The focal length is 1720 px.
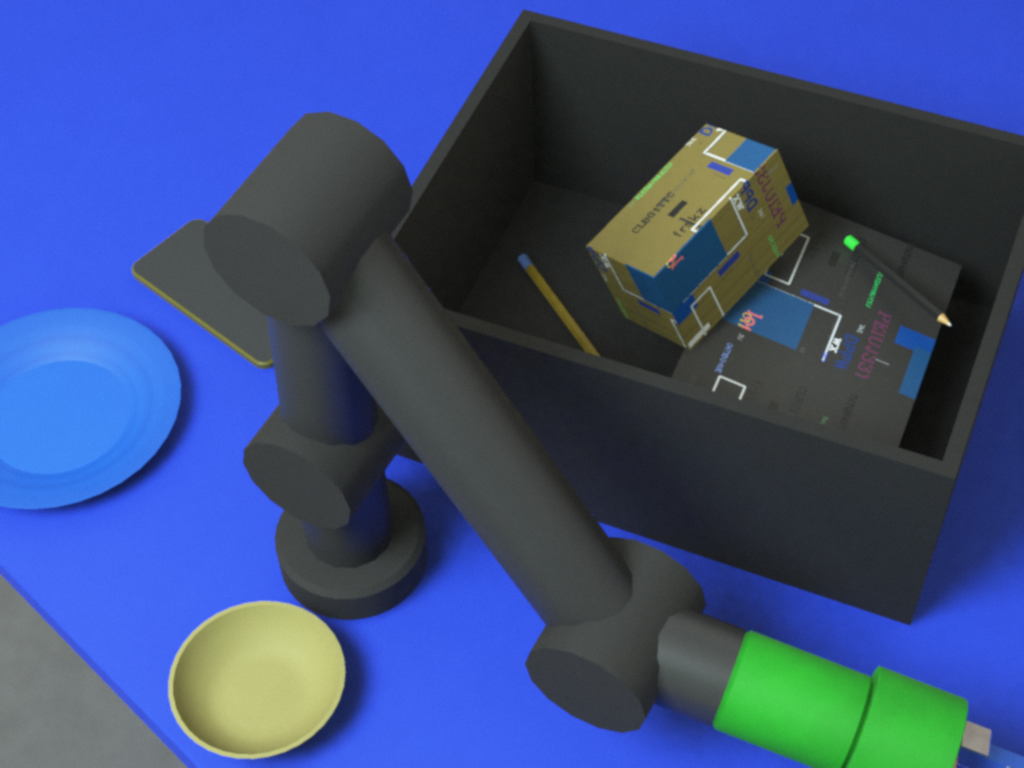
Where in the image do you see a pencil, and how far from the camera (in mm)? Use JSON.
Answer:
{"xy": [896, 280], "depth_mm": 1211}

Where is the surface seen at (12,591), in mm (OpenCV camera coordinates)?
(-615, 255, 2119)

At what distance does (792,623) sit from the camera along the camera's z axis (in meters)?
1.148

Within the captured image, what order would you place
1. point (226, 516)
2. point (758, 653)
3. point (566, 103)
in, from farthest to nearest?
point (566, 103)
point (226, 516)
point (758, 653)

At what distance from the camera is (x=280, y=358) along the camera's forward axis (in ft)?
3.214

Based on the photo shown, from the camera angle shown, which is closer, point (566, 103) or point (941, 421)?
point (941, 421)

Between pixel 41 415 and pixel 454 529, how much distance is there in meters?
0.324

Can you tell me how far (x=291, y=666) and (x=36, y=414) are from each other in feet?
0.970

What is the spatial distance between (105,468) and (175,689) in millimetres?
201

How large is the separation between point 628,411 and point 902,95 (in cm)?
52.2

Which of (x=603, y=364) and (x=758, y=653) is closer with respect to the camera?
(x=758, y=653)

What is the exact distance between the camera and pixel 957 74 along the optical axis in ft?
4.840

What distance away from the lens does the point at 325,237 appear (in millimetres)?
873

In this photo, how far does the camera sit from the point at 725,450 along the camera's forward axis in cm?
108.0

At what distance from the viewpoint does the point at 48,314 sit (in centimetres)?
131.1

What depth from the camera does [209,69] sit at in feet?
4.941

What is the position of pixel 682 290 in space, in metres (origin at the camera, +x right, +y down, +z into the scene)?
(0.114, -0.062, 1.147)

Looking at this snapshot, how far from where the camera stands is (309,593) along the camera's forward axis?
3.740 ft
